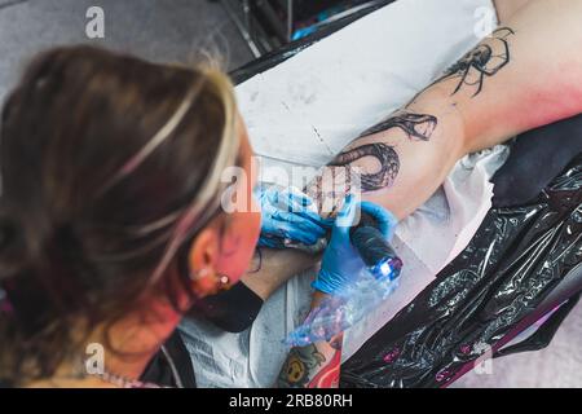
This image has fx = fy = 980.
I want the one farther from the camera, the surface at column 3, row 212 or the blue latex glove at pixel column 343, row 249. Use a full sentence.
Of the surface at column 3, row 212 and the blue latex glove at pixel column 343, row 249, the one farther from the camera is the blue latex glove at pixel column 343, row 249.
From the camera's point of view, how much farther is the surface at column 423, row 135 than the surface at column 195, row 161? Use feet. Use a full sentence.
The depth of the surface at column 423, row 135 exceeds that of the surface at column 195, row 161 by 1.3 ft.
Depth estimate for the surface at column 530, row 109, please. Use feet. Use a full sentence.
The camera sees the surface at column 530, row 109 at a depth of 4.5 ft.
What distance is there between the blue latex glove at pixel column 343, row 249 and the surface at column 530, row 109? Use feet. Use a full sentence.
The vector from the blue latex glove at pixel column 343, row 249 to the surface at column 530, row 109 has a length of 1.2 ft.
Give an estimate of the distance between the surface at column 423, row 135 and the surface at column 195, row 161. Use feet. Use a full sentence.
Taking depth into account, the surface at column 423, row 135 and the surface at column 195, row 161 are 1.6 ft apart.
